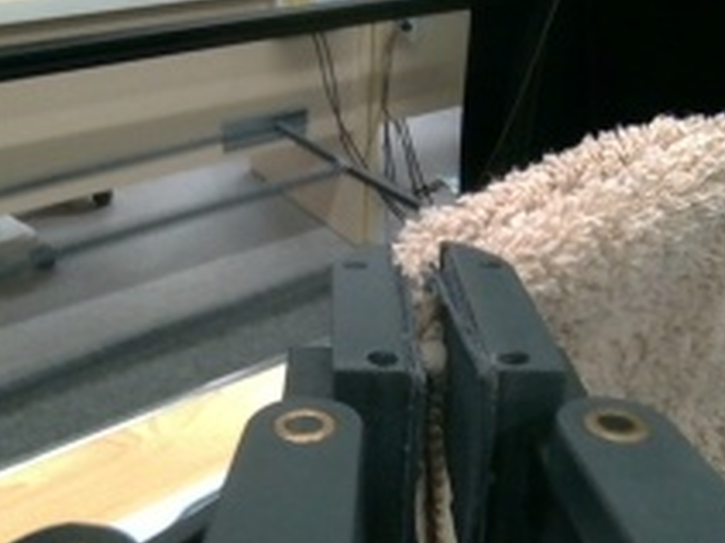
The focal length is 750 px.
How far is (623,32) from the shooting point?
1.529 meters

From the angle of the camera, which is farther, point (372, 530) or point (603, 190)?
point (603, 190)

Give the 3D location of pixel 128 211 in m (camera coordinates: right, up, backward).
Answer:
(-0.649, 0.167, -2.042)

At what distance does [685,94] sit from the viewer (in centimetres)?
147.1

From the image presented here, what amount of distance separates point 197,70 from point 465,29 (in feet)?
2.223

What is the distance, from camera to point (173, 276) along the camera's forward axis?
1.805m

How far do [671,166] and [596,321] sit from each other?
0.039 meters

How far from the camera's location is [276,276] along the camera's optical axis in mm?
1834

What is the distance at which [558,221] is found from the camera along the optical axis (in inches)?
4.70

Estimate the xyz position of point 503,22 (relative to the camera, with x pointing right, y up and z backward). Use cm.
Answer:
(27.6, 49.0, -146.6)

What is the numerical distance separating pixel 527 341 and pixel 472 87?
5.023 ft

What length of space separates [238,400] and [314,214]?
1543 mm

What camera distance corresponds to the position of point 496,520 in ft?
0.262

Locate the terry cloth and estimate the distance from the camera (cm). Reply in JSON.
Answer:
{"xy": [644, 283], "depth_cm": 13.1}

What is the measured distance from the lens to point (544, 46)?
1472 mm

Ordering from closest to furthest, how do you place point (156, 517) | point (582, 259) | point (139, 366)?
point (582, 259), point (156, 517), point (139, 366)

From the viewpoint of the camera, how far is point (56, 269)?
1813mm

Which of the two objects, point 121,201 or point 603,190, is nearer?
point 603,190
